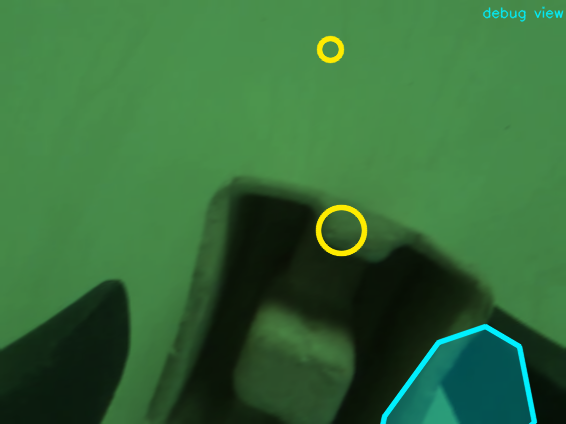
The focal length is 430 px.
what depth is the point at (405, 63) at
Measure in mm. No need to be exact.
133 mm
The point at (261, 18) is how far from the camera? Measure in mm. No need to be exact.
137 mm
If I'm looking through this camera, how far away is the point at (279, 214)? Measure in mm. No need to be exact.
139 mm
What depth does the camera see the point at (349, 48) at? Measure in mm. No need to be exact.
135 mm
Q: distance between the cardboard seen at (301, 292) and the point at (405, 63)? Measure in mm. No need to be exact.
75 mm
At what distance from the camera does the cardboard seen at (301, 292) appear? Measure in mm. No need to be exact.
118 mm
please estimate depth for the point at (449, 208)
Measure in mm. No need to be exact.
137 mm
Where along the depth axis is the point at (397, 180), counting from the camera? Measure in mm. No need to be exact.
138 mm
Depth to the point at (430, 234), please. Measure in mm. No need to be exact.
139 mm
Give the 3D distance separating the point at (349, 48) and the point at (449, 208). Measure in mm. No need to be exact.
59 mm
